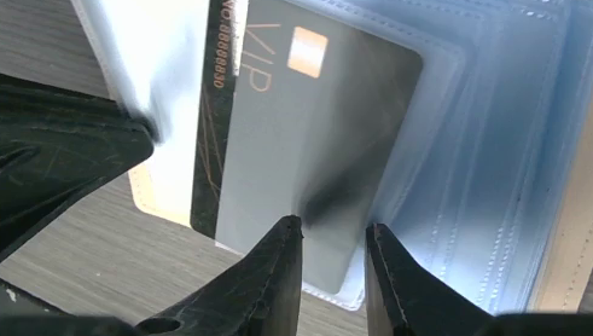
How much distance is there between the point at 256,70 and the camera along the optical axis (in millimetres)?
154

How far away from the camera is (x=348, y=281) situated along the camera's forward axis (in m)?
0.17

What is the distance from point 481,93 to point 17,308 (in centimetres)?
31.1

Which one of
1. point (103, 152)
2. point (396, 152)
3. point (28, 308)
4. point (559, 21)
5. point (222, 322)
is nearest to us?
point (222, 322)

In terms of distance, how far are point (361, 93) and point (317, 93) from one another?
1.3cm

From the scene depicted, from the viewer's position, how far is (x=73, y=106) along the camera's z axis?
0.16 m

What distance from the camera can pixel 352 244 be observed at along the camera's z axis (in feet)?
0.54

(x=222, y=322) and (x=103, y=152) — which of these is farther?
(x=103, y=152)

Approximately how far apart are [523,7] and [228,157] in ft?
0.33

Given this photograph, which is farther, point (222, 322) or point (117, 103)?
point (117, 103)

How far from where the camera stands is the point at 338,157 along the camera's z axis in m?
0.15

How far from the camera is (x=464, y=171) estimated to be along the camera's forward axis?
13.4 cm

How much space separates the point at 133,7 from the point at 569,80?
0.13 metres

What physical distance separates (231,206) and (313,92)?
5.9 centimetres

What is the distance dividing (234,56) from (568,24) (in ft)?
0.30

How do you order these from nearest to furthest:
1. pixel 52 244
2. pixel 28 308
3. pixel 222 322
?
pixel 222 322, pixel 52 244, pixel 28 308

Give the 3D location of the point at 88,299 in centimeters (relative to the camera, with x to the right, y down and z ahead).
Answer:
(-10.7, 6.8, 27.9)

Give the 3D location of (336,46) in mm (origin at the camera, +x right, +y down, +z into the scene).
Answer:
(11, -32, 137)

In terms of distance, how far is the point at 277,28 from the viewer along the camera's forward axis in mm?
143

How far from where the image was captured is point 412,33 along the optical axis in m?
0.13

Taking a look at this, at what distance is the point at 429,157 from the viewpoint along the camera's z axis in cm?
13.7

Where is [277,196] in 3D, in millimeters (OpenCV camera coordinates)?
(-6, 9, 170)

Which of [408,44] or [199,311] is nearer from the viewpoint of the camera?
[199,311]
